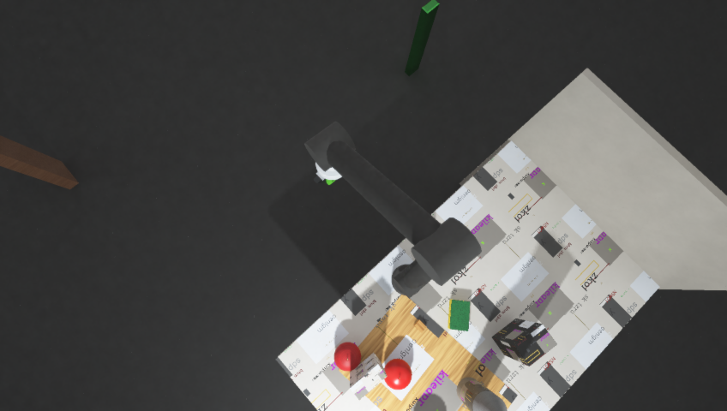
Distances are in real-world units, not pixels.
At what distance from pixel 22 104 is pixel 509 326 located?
240.9cm

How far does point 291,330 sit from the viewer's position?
1717mm

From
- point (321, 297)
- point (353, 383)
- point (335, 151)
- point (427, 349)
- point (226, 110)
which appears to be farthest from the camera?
point (226, 110)

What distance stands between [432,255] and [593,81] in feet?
2.169

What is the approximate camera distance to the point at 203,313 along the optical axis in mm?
1717

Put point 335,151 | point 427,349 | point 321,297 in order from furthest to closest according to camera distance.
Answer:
1. point 321,297
2. point 427,349
3. point 335,151

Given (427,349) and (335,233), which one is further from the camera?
(335,233)

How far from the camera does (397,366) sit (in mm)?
1071

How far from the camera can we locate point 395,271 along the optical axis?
116.1cm

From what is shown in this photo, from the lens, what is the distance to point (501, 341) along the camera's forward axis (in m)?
1.094

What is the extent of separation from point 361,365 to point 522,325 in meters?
0.477

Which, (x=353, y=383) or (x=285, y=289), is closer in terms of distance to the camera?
(x=353, y=383)

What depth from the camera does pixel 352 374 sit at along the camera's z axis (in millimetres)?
1076

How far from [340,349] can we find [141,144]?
146.9 cm

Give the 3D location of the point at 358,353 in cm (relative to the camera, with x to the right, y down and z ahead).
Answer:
(-1.3, 42.2, 108.8)

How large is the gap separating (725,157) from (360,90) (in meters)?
1.919

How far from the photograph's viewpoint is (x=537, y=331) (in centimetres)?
101.3

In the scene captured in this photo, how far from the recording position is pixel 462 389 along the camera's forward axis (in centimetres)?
108.5

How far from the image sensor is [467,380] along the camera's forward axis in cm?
110.7

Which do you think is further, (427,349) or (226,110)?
(226,110)

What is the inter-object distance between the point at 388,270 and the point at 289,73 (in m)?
1.267

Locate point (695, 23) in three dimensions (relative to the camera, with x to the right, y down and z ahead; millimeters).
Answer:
(1853, -1016, 2124)

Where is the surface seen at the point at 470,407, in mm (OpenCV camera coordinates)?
(282, 533, 1005)
